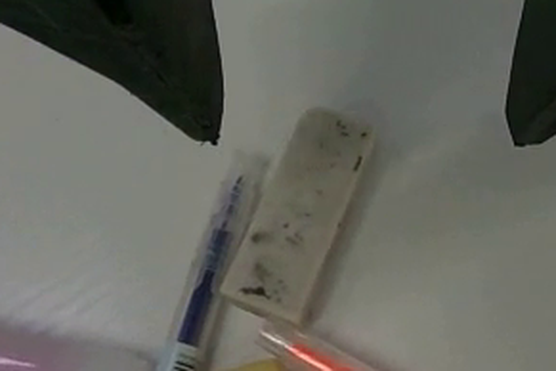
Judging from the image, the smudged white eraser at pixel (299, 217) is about 5.6cm long.
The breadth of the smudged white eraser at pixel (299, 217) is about 2.2cm.
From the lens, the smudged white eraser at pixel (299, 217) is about 18.8cm away.
